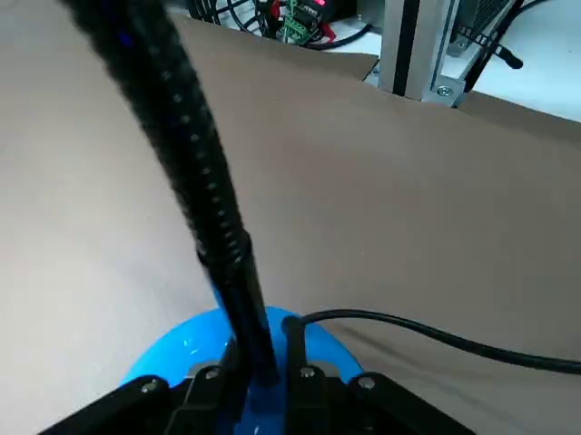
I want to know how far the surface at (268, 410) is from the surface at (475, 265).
14.5 centimeters
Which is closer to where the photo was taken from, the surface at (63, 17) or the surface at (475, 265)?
the surface at (475, 265)
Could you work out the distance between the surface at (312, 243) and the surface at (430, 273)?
7.4 centimeters
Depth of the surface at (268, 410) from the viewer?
14.1 centimeters
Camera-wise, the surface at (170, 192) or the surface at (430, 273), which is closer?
the surface at (430, 273)
